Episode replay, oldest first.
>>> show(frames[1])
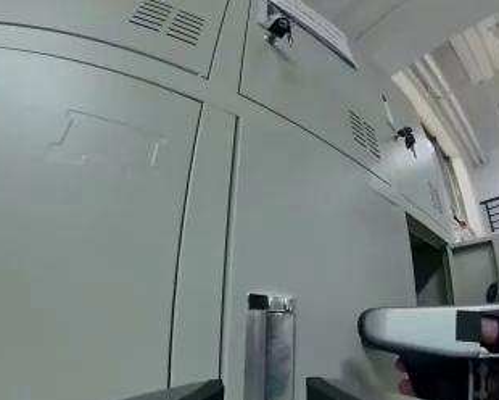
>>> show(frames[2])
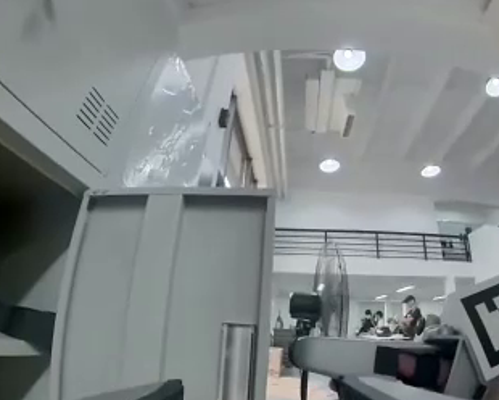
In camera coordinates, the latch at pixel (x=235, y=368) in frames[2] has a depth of 21 centimeters.
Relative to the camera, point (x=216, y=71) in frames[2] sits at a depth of 232 centimeters.
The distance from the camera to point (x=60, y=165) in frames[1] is 12 centimeters.
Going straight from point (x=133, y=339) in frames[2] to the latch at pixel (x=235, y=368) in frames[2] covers 12 centimeters.
